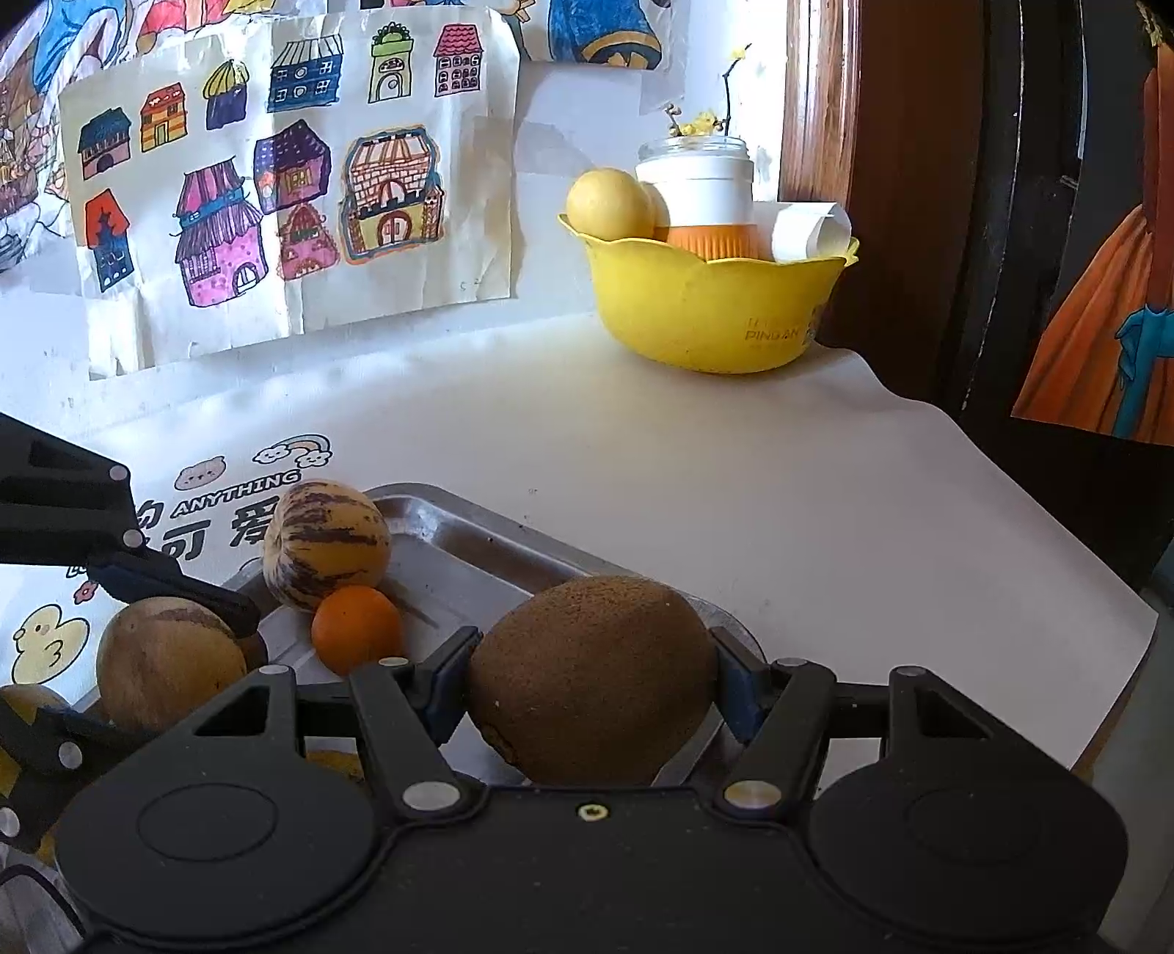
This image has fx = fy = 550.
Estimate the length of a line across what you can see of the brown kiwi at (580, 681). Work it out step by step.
Physical span ≈ 5.3 cm
Edge pixels: (468, 681), (715, 681)
Span in the image = 715 - 468 = 247 px
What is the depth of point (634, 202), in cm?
30.1
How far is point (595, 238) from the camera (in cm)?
31.7
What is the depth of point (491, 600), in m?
0.208
